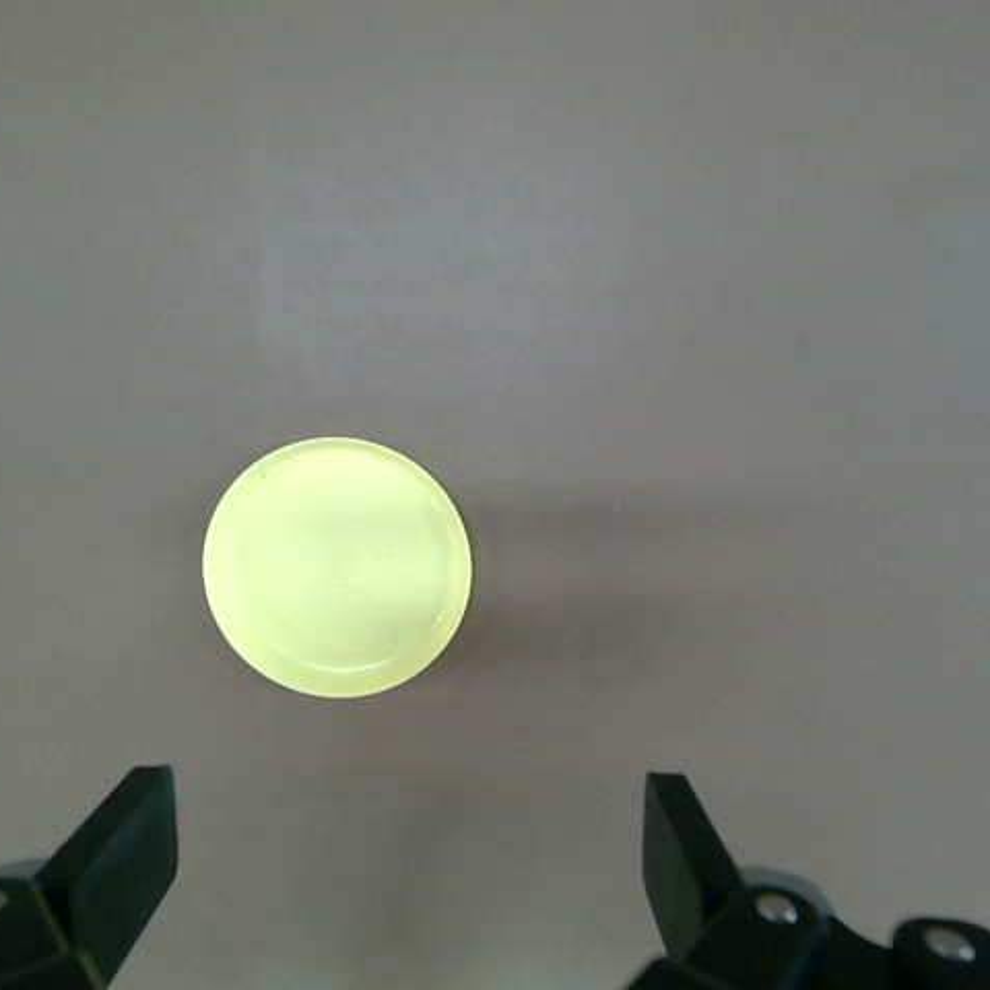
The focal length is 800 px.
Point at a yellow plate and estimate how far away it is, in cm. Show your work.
Pixel: (337, 568)
Edges: (203, 567), (471, 567)
Size in the image = 471 - 203 = 268 px
Physical size ≈ 18.8 cm
Depth = focal length · physical size / size in the image = 800 · 18.8 / 268 = 56.1 cm
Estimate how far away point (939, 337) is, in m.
0.553
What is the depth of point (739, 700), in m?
0.591
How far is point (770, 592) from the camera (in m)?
0.579
